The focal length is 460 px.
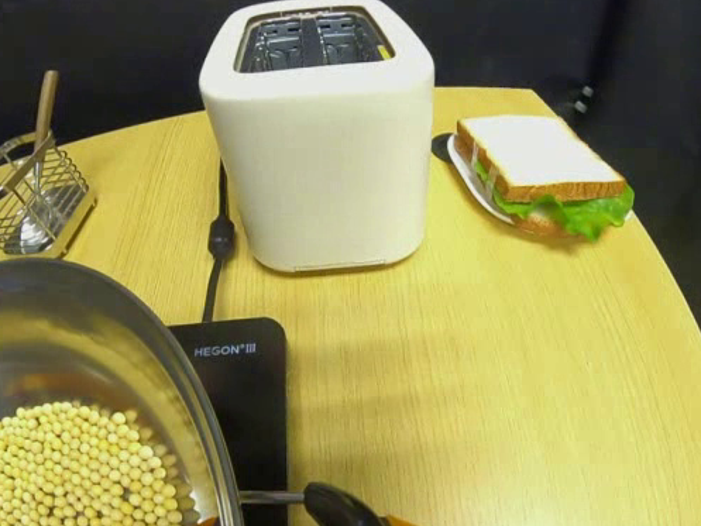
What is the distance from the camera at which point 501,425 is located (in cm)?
23.0

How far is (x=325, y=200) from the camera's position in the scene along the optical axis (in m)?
0.252

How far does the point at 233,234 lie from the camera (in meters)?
0.346

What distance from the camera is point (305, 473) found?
218 millimetres

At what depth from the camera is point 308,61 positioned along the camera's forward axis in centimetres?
28.3

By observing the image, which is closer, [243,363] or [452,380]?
[243,363]

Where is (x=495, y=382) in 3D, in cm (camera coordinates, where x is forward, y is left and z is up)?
(24.9, -8.7, -7.6)

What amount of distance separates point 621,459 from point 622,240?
0.191 meters

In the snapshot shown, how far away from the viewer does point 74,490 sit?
0.510 feet

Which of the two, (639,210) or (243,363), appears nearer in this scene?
(243,363)

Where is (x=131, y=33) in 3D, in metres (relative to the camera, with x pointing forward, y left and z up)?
(0.497, 0.278, 0.371)

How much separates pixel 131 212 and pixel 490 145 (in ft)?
1.033

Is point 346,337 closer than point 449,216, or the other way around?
point 346,337

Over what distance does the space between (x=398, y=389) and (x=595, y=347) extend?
0.438 feet

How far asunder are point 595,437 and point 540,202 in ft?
0.576

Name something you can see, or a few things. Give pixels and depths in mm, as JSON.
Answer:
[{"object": "white toaster", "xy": [318, 134], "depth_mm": 215}, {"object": "sandwich", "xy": [543, 179], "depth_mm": 293}]

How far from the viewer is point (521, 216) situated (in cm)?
30.1

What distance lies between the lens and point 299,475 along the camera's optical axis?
216 millimetres
